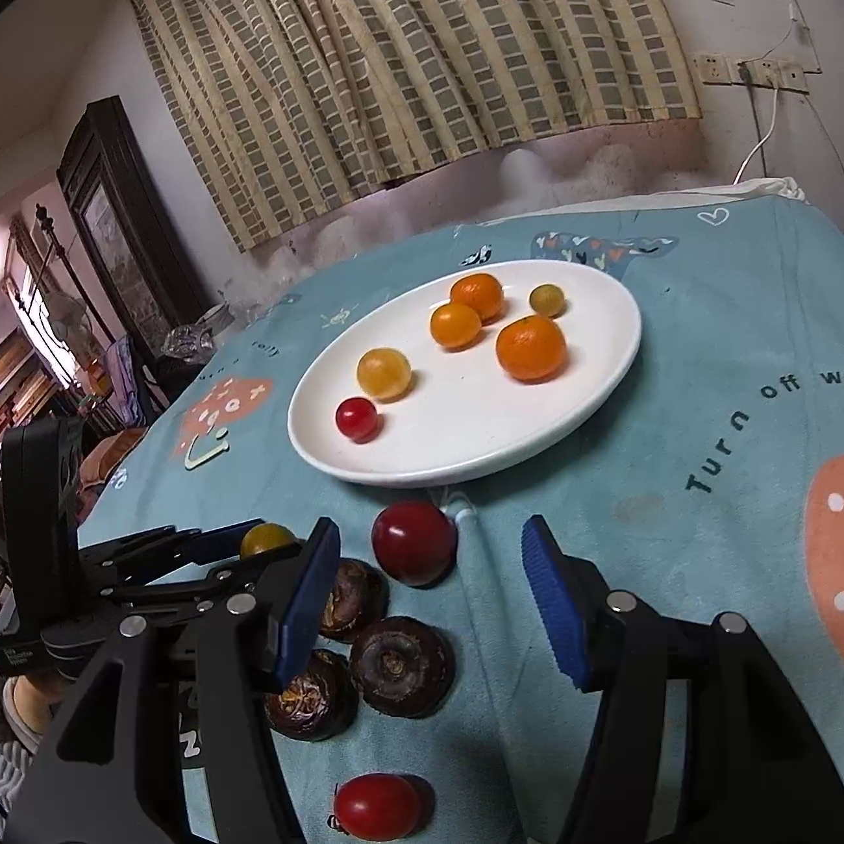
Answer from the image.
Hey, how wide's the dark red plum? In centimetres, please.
3.9
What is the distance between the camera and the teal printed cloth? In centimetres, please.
13.3
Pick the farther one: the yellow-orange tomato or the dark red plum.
yellow-orange tomato
